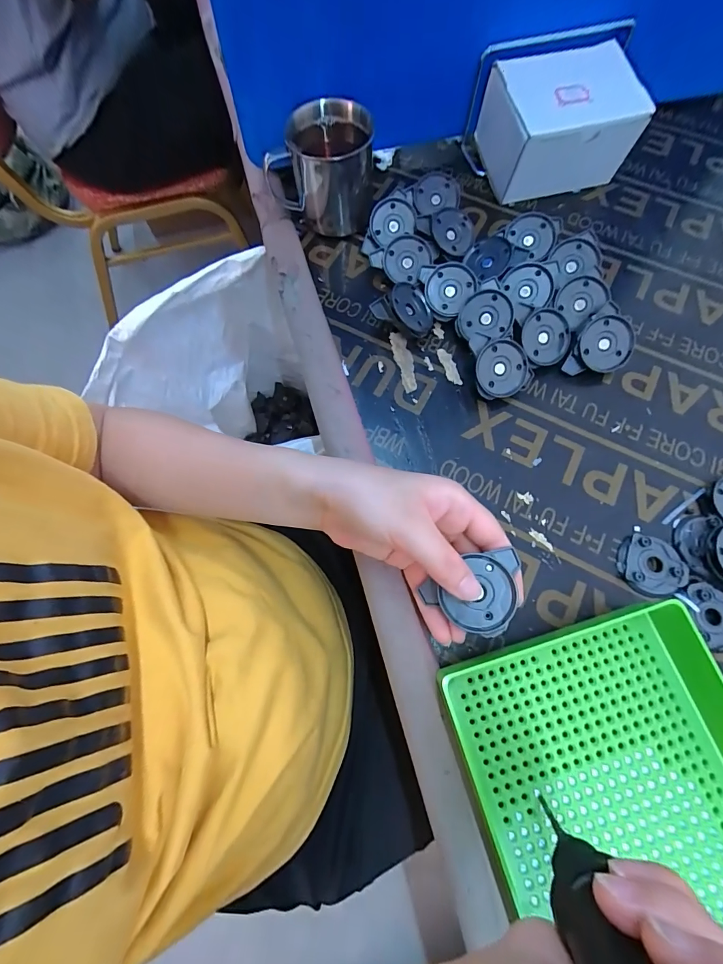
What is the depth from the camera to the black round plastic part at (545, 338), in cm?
30.8
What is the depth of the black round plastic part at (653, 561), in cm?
26.1
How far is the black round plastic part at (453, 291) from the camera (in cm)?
32.2
